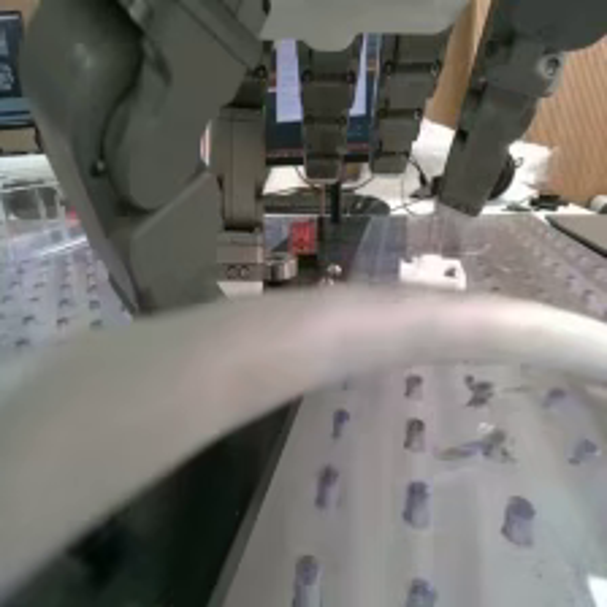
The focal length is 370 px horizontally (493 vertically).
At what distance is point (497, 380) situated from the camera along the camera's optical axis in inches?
5.57

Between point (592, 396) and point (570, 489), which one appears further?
point (592, 396)

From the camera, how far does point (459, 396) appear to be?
13.3 cm

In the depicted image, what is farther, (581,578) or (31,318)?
(31,318)

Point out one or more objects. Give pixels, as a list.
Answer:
- pale cable (312, 340)

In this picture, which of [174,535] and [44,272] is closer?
[174,535]

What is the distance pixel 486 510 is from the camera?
0.307ft

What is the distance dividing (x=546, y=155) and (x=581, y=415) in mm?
1120

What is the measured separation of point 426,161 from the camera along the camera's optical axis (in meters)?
1.059

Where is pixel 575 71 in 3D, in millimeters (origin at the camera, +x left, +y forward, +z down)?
(-1559, 2141, -1009)

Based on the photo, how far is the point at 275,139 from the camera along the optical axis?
1135 mm

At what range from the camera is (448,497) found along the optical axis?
0.097 meters

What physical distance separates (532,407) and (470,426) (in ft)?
0.084

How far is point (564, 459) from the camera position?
0.349 feet

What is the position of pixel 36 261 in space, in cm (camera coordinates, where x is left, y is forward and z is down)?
(25.1, 34.1, -2.8)

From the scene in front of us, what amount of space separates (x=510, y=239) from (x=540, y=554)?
0.912 ft

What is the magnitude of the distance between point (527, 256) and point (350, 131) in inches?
33.14

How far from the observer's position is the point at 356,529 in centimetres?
9.1
